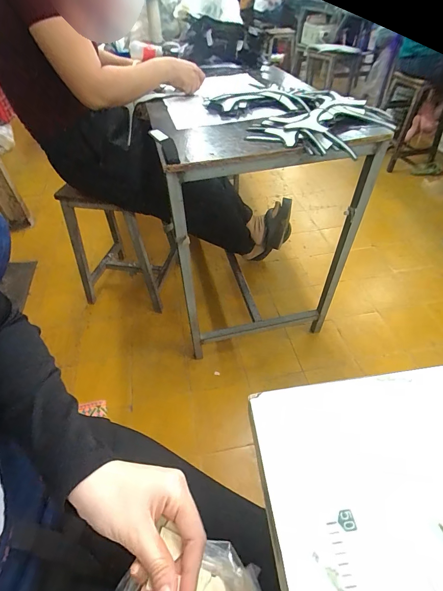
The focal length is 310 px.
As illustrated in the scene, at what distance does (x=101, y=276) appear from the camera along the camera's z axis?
1.352 metres

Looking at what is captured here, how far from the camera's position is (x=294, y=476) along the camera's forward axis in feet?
0.731

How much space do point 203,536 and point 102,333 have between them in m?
1.095

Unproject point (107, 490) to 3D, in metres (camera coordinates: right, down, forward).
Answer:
(-0.088, 0.152, 0.242)

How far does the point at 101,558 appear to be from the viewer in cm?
35.5

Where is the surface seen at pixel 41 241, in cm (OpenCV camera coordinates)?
(-83.6, -25.0, 144.8)

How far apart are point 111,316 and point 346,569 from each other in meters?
1.217

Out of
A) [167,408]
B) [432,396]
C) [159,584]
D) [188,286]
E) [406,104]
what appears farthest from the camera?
[406,104]

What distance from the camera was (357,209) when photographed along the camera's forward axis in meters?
0.784

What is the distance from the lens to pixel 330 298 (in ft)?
3.359

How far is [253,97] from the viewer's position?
73.9 cm

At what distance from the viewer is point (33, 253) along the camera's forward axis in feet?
4.732

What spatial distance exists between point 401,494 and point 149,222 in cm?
120.9

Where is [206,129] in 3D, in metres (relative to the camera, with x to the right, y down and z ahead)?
(-0.033, -0.368, 0.692)

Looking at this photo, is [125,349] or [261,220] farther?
[261,220]

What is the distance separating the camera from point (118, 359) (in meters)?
1.138

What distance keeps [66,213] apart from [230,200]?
22.25 inches

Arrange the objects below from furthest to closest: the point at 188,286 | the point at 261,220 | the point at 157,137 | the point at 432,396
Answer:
the point at 261,220 → the point at 188,286 → the point at 157,137 → the point at 432,396

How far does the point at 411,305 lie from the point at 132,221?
3.574 feet

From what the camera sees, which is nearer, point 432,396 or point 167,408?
point 432,396

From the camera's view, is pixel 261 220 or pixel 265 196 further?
pixel 265 196

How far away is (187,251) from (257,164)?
258mm

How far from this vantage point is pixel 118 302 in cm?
131.6
